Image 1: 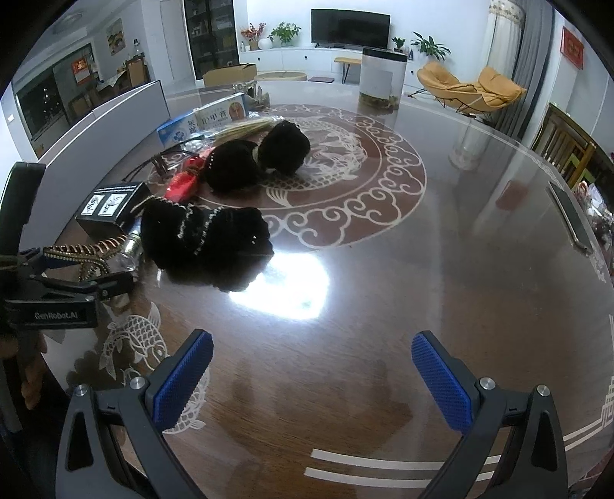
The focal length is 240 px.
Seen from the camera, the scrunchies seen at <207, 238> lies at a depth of 0.150 m.
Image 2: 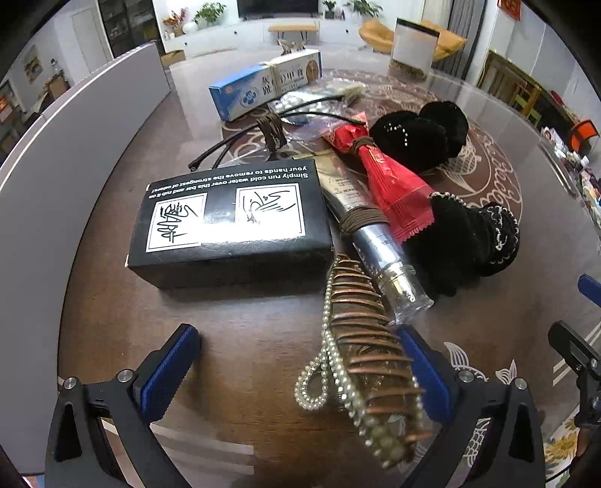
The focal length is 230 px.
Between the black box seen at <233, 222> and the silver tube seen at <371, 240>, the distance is 0.065 m.
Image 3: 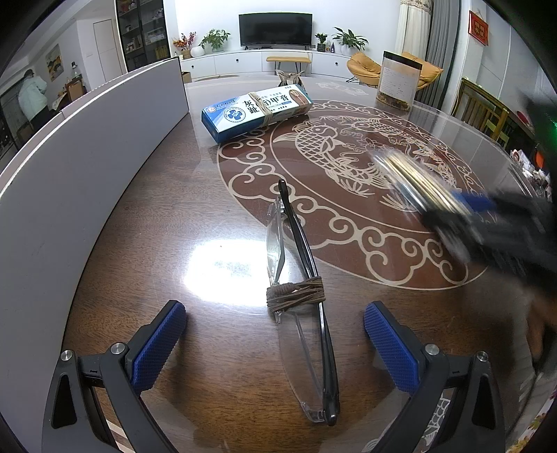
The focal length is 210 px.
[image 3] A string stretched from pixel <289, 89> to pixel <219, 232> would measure 0.215 m.
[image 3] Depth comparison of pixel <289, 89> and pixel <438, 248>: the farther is pixel <289, 89>.
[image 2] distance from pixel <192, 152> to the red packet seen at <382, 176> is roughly 0.157 m
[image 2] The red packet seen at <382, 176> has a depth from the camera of 0.113 m.
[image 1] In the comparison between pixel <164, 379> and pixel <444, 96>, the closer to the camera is pixel <164, 379>.
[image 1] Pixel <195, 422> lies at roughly 0.117 m from the camera.
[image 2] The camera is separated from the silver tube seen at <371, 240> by 0.106 m.
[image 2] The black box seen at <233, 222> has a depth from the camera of 0.102 m.
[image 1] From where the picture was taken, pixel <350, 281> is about 0.173 m away.
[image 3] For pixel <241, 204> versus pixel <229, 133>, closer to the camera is pixel <241, 204>.
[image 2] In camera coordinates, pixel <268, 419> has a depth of 0.093 m.
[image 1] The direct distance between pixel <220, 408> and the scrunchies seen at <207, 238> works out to 0.115 m.
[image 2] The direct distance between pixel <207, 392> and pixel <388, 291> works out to 0.102 m.
